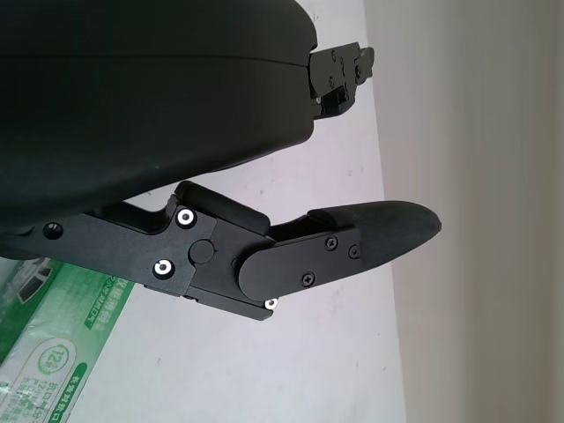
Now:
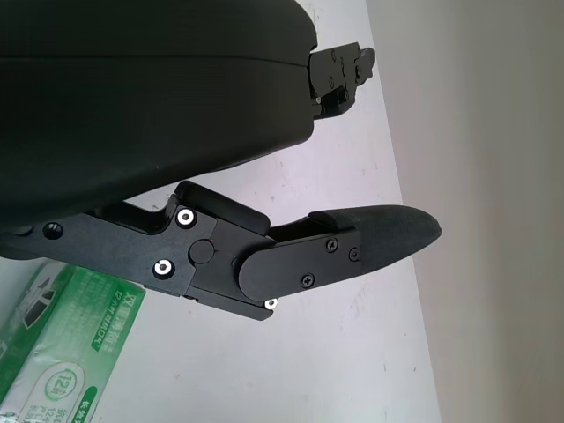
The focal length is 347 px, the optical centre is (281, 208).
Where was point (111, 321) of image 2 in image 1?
[104, 301]
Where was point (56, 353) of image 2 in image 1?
[51, 329]
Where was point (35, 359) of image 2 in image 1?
[30, 333]
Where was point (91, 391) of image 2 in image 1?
[81, 367]
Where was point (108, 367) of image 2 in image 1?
[99, 346]
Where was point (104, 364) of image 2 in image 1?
[95, 342]
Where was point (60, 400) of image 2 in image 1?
[52, 374]
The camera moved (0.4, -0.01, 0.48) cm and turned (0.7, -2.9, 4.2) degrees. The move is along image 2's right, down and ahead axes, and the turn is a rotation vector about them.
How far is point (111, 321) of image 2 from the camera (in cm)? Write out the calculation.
Same point in image 1: (104, 301)
Lens distortion: small
Corrected for the turn = (104, 301) rotated by (-0.7, 2.9, -4.2) degrees = (132, 315)
Shift in x = 132 - 111 = 21 px
Pixels from centre = 132 - 281 = -149 px
Depth = (focal length * move right - pixels from centre * move ahead) / shift = (347 * 0.4 - (-149) * 0.48) / 21 = (138.8 - (-71.52)) / 21 = 210.32 / 21 = 10.0 cm
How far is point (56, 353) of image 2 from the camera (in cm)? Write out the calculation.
Same point in image 1: (51, 329)
Lens distortion: small
Corrected for the turn = (51, 329) rotated by (-0.7, 2.9, -4.2) degrees = (84, 345)
Shift in x = 84 - 56 = 28 px
Pixels from centre = 84 - 281 = -197 px
Depth = (focal length * move right - pixels from centre * move ahead) / shift = (347 * 0.4 - (-197) * 0.48) / 28 = (138.8 - (-94.56)) / 28 = 233.36 / 28 = 8.3 cm
